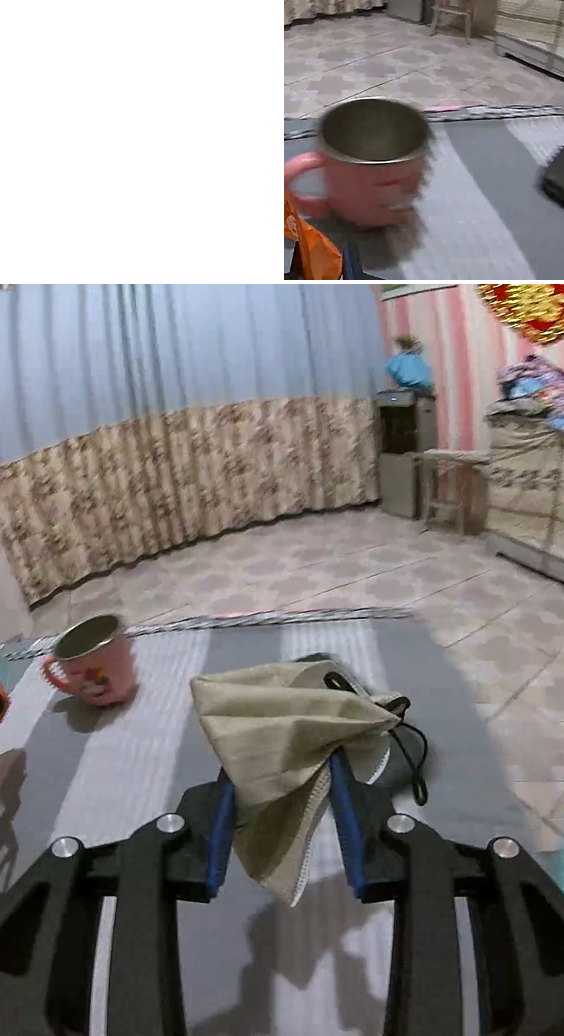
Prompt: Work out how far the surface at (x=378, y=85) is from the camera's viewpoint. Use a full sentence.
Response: Relative to the camera, the surface at (x=378, y=85) sits at a depth of 1561 millimetres.

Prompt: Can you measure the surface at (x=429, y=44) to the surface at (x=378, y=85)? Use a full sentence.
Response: The surface at (x=429, y=44) and the surface at (x=378, y=85) sit about 785 millimetres from each other.

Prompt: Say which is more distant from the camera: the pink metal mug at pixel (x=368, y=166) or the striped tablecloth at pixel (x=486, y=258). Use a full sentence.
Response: When the pink metal mug at pixel (x=368, y=166) and the striped tablecloth at pixel (x=486, y=258) are compared by camera distance, the farther is the striped tablecloth.

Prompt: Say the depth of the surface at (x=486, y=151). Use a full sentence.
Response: From the viewpoint of this photo, the surface at (x=486, y=151) is 328 millimetres away.

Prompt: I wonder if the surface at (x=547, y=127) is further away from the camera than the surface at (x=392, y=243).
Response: Yes

